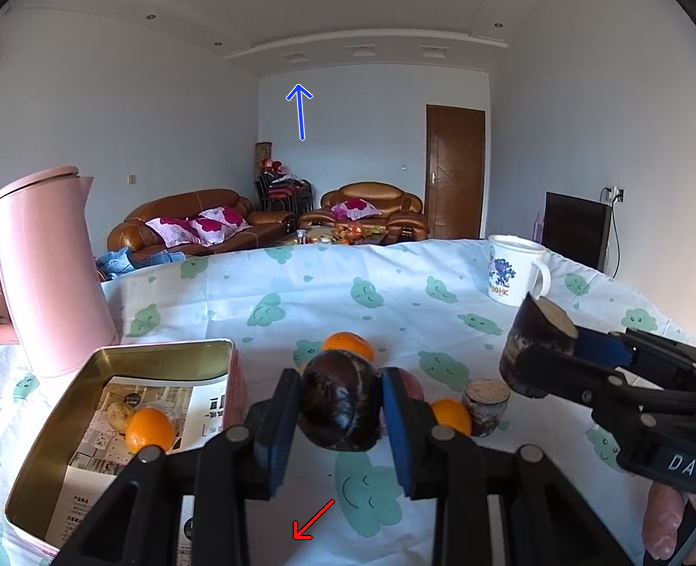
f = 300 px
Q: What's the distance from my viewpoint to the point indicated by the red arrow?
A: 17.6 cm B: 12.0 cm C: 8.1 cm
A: B
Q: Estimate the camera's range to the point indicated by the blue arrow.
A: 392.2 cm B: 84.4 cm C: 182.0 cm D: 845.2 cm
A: A
